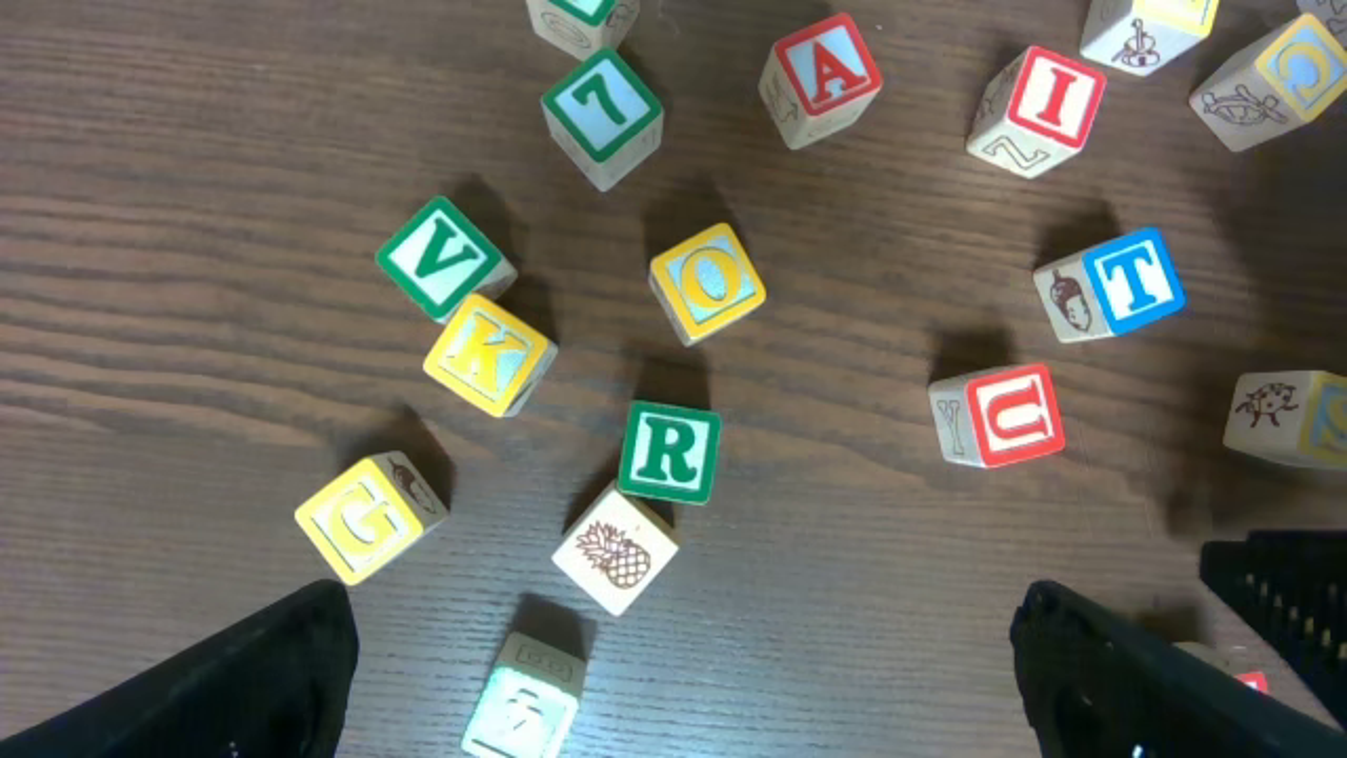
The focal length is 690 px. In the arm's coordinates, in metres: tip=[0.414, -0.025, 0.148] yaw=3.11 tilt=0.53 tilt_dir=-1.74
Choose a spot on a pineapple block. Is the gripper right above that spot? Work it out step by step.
Pineapple block: pixel (615, 554)
Spot straight below the gripper: (644, 511)
Gap right in the image ≈ -0.009 m
Gap up in the image ≈ -0.014 m
Image right, in the arm's axes = (cos(yaw), sin(yaw)) = (cos(3.11), sin(3.11)) = (-1.000, 0.032)
Image up, in the arm's axes = (-sin(yaw), cos(yaw)) = (-0.032, -1.000)
Move = gap right × image right + gap up × image up = -0.009 × (-1.000, 0.032) + (-0.014) × (-0.032, -1.000) = (0.009, 0.014) m
Goal = tip + move = (0.414, -0.025) + (0.009, 0.014) = (0.423, -0.011) m
Distance to move = √(0.009² + 0.014²) = 0.017 m
Lined up (within 0.02 m)? 0.017 < 0.02, so yes
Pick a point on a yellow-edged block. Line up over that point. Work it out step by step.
Yellow-edged block: pixel (708, 287)
Spot straight below the gripper: (644, 511)
Gap right in the image ≈ 0.020 m
Gap up in the image ≈ 0.073 m
Image right, in the arm's axes = (cos(yaw), sin(yaw)) = (cos(3.11), sin(3.11)) = (-1.000, 0.032)
Image up, in the arm's axes = (-sin(yaw), cos(yaw)) = (-0.032, -1.000)
Move = gap right × image right + gap up × image up = 0.020 × (-1.000, 0.032) + 0.073 × (-0.032, -1.000) = (-0.022, -0.072) m
Goal = tip + move = (0.414, -0.025) + (-0.022, -0.072) = (0.392, -0.097) m
Distance to move = √((-0.022)² + (-0.072)²) = 0.075 m
Lined up before moving (within 0.02 m)? 0.075 ≥ 0.02, so no
